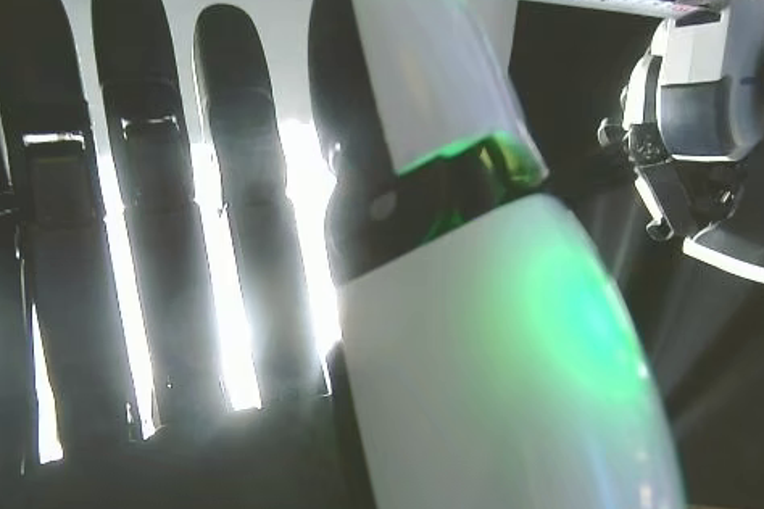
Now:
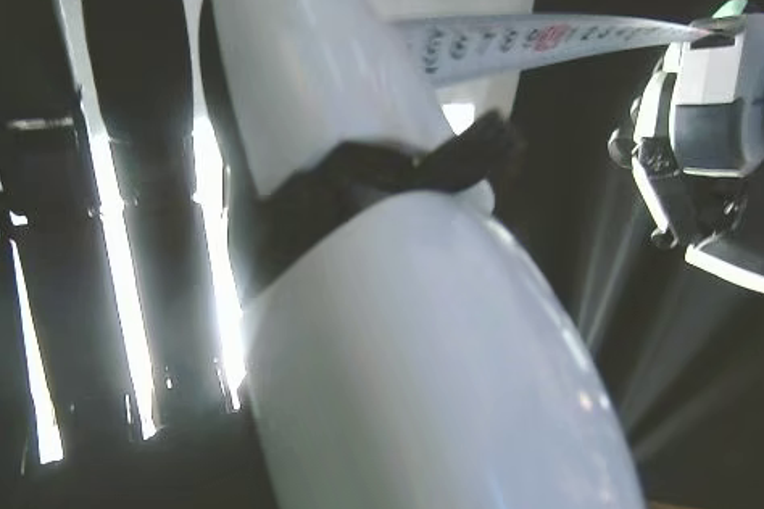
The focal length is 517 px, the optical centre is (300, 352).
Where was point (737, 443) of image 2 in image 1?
[753, 437]
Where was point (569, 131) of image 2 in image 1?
[561, 129]
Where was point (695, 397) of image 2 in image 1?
[707, 391]
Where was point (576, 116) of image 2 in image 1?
[567, 114]
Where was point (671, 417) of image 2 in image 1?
[683, 414]
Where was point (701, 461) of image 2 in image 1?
[717, 457]
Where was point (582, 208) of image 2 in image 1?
[579, 206]
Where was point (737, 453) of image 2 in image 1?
[754, 447]
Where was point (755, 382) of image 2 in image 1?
out of view
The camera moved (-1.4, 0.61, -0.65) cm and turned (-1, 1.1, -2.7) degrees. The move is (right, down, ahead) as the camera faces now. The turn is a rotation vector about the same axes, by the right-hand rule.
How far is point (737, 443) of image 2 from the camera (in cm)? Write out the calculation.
Match in image 1: (753, 437)
Lens distortion: too large to triangulate
Estimated depth ≈ 76.4 cm
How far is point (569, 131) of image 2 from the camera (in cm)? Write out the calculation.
Match in image 1: (561, 129)
Lens distortion: too large to triangulate
Estimated depth ≈ 64.6 cm
